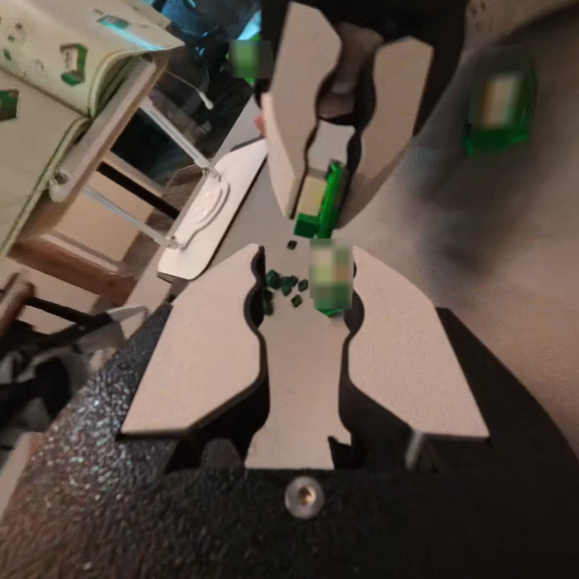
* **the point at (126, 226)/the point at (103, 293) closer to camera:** the point at (103, 293)
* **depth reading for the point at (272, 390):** 23.3 cm
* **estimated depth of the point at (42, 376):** 37.1 cm
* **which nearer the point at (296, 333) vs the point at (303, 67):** the point at (303, 67)
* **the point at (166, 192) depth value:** 363.5 cm
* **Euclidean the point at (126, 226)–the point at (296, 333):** 382.7 cm
